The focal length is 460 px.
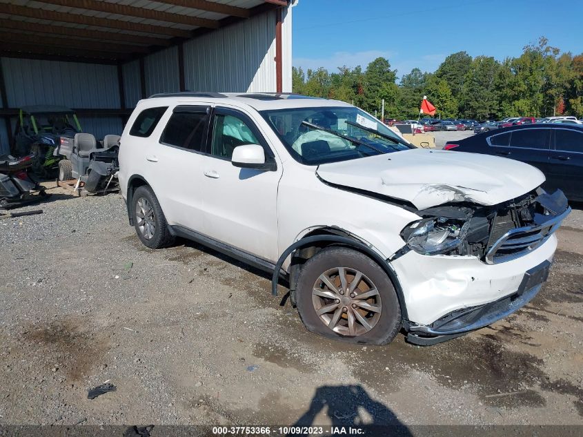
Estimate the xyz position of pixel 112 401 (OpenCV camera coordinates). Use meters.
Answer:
(-1.17, 1.19, 2.98)

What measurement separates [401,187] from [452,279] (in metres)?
0.69

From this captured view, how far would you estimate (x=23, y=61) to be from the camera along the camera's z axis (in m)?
17.9

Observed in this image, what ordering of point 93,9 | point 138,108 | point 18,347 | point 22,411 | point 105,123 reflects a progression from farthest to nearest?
point 105,123
point 93,9
point 138,108
point 18,347
point 22,411

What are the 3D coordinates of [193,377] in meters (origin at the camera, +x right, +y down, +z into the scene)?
(-0.69, 1.12, 3.23)

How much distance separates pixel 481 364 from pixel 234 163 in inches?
96.7

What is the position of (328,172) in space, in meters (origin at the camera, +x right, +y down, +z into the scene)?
(0.28, -0.35, 3.48)

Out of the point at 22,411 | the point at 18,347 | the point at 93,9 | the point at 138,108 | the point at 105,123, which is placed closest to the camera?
the point at 22,411

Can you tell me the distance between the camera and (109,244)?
6414mm

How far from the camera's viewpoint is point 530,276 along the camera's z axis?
3213 millimetres

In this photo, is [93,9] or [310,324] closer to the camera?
[310,324]

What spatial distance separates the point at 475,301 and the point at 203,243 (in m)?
2.87

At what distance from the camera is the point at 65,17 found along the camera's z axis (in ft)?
40.3

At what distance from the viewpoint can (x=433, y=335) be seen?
3.06 meters

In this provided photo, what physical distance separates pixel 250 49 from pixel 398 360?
11.3m

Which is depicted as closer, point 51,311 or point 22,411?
point 22,411

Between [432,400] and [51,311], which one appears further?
[51,311]

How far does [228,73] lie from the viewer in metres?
14.1

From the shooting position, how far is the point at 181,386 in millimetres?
3125

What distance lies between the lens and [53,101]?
19.0m

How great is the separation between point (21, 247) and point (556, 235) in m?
7.57

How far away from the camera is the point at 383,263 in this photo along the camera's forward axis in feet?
10.2

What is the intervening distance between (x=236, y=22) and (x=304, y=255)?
436 inches
